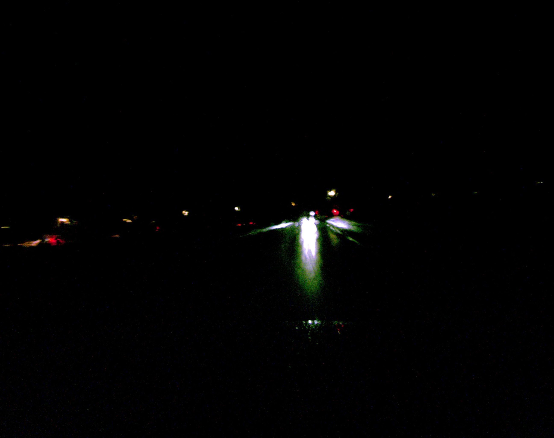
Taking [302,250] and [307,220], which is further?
[307,220]

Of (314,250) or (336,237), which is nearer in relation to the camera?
(314,250)

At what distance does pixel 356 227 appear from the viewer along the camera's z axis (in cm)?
1248

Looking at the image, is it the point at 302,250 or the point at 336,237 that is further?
the point at 336,237

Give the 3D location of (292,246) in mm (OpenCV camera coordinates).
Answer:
(825, 1474, 11559)

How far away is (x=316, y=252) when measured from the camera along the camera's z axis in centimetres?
948

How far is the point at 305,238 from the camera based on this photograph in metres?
15.0

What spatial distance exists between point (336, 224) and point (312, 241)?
10.9 metres

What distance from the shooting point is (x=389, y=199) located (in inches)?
3090

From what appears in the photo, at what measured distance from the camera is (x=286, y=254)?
9.08 meters

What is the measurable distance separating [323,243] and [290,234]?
22.5 ft

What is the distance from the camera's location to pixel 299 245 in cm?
1171

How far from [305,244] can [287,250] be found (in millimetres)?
2344

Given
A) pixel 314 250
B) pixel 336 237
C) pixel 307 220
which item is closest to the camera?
pixel 314 250

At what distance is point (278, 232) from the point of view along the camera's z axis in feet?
74.3

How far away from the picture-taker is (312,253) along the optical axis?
9.16 m

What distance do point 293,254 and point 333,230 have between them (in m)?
14.5

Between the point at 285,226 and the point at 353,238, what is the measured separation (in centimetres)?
1615

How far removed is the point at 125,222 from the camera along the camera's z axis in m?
55.9

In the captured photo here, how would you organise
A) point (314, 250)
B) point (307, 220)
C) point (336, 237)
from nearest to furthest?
point (314, 250), point (336, 237), point (307, 220)

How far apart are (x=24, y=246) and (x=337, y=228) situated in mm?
94749

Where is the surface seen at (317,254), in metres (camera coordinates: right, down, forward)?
(1.81, 1.52, 8.83)

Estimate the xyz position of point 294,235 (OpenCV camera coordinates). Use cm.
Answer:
(155, 130, 1803)
